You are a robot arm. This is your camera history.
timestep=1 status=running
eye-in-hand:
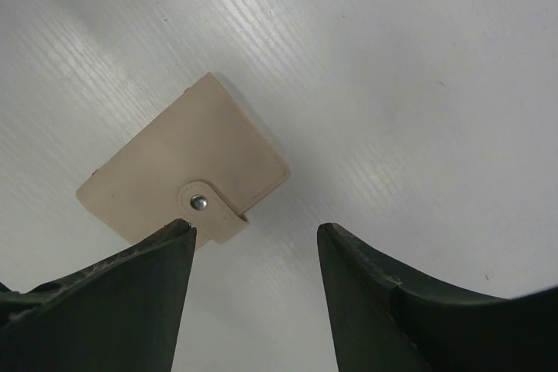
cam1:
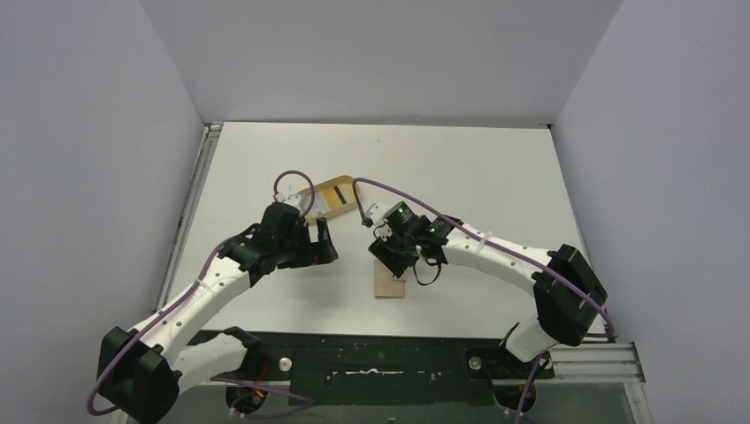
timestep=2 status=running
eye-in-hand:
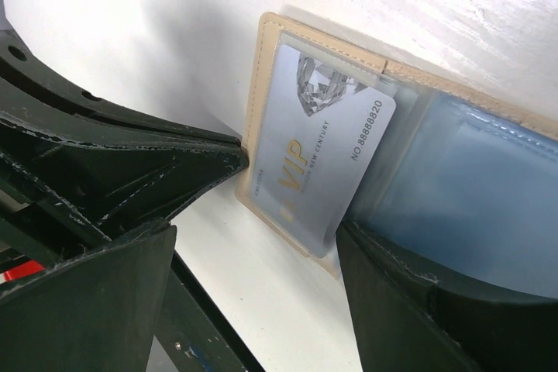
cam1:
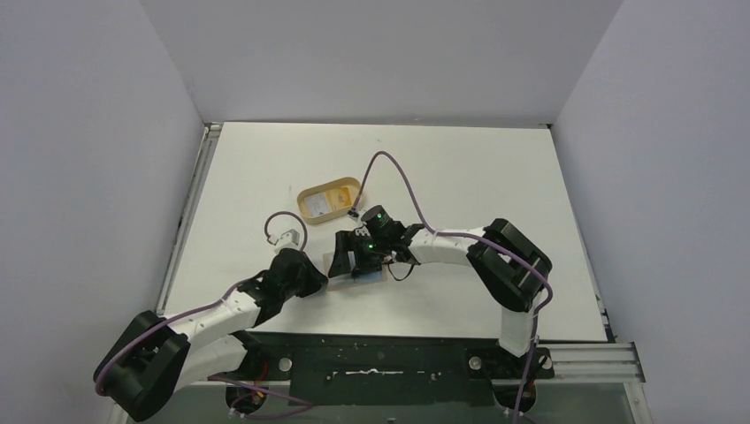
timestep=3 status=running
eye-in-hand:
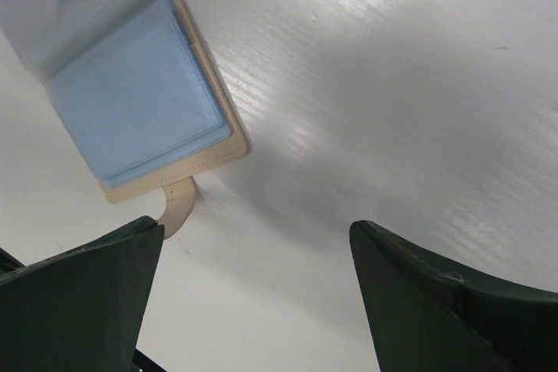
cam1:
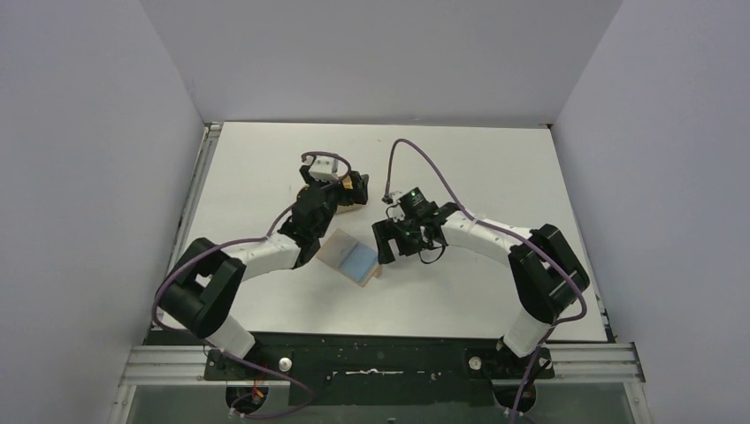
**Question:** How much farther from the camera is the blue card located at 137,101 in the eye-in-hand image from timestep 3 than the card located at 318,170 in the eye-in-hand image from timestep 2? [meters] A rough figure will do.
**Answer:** 0.03 m

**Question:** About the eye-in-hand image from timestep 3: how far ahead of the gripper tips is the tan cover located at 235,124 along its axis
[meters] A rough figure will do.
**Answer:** 0.05 m

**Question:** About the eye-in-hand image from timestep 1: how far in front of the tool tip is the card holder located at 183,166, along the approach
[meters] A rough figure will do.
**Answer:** 0.06 m

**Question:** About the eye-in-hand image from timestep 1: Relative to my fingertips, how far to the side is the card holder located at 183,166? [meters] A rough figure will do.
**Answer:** 0.04 m left

